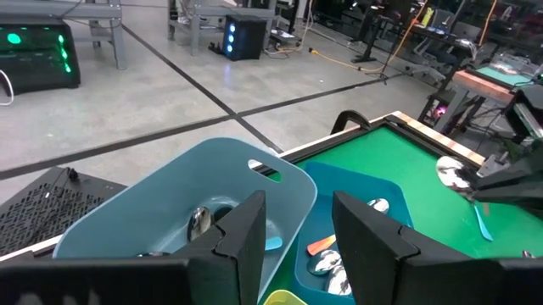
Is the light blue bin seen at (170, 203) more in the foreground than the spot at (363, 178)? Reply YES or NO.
YES
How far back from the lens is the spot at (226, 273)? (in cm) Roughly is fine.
The camera is 5 cm from the spot at (226, 273).
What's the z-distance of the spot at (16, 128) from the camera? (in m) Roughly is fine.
1.61 m.
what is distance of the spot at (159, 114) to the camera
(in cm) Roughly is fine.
Looks like 202 cm.
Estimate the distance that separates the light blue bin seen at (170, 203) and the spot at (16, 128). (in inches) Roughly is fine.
My estimate is 74 in.
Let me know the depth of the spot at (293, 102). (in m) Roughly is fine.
2.63 m from the camera.
